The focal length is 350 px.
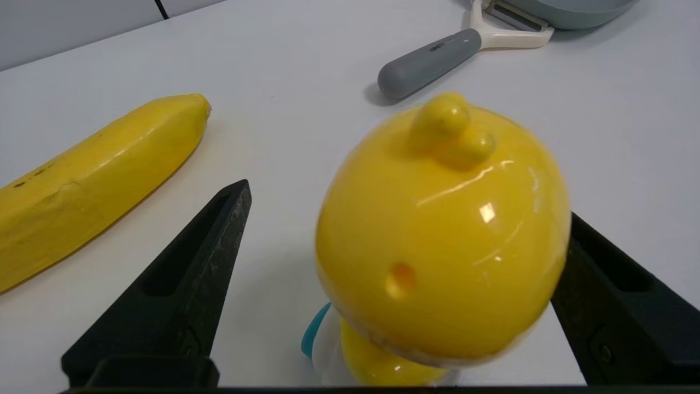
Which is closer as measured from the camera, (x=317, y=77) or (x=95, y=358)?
(x=95, y=358)

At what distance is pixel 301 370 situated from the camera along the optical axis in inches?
5.74

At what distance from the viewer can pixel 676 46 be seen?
25.1 cm

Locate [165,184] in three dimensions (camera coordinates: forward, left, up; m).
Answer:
(0.203, 0.106, 0.009)

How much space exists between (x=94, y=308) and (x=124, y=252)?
29 mm

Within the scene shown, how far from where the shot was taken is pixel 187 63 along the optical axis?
0.269 metres

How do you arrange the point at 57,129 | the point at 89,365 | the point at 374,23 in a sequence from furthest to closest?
the point at 374,23 > the point at 57,129 > the point at 89,365

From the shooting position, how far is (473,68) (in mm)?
248

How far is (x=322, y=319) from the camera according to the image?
0.423 feet

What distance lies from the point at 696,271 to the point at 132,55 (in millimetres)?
382

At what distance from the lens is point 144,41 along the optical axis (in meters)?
0.288

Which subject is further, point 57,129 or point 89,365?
point 57,129

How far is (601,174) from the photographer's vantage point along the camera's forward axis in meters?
0.192

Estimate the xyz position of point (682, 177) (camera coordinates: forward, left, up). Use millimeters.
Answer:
(189, -181, 12)

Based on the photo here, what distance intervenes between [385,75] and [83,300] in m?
0.200

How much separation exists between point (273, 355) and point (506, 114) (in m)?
0.192

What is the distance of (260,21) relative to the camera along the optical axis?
297 millimetres

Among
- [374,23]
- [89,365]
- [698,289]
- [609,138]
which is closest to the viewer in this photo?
[89,365]

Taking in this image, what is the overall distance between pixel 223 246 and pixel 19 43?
12.13 inches

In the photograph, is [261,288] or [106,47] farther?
[106,47]

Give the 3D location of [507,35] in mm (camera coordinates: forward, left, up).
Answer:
(246, -112, 115)

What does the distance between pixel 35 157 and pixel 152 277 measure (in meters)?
0.213

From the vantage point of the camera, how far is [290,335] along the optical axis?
154 millimetres
